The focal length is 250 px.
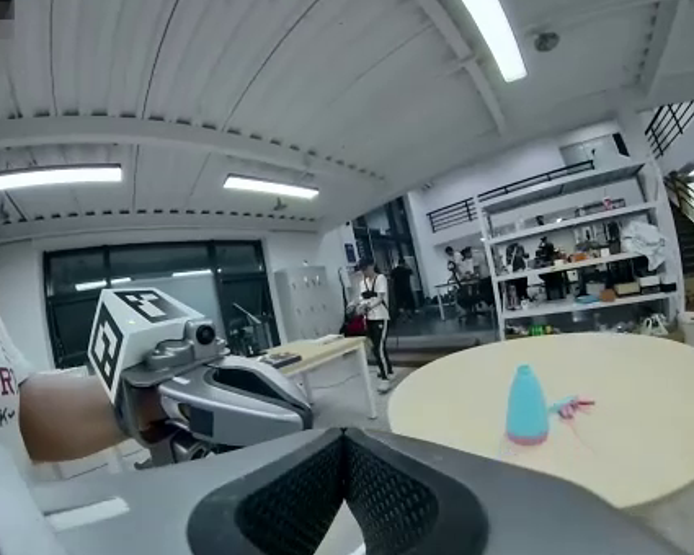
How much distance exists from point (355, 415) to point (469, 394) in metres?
1.856

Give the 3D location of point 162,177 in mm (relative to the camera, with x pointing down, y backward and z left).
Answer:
(-1224, -2418, 2134)

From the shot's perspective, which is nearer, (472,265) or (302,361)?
(302,361)

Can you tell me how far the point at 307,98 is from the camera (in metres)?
2.001

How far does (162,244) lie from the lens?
3518mm

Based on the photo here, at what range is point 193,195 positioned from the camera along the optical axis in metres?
3.025

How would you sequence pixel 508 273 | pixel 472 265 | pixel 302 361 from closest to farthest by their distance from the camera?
pixel 302 361, pixel 508 273, pixel 472 265

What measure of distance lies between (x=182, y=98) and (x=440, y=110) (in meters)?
2.494

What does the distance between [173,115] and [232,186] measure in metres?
0.923

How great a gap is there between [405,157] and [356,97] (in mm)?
1456

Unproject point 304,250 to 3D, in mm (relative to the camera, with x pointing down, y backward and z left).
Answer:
(-562, -5046, 873)

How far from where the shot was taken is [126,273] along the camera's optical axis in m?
3.053

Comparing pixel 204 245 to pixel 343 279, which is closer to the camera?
pixel 204 245

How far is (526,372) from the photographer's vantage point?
38.2cm

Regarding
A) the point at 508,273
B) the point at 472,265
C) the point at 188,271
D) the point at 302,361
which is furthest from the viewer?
the point at 472,265

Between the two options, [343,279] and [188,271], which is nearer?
[188,271]

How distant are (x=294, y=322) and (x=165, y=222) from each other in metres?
2.605

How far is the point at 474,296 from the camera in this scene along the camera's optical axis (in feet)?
14.392

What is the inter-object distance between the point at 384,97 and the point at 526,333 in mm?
2856

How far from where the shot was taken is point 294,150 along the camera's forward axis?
8.883 ft

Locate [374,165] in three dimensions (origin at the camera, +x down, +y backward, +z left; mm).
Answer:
(-1631, -3457, -400)

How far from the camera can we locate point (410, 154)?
3265 mm

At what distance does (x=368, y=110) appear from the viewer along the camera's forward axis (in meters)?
2.304
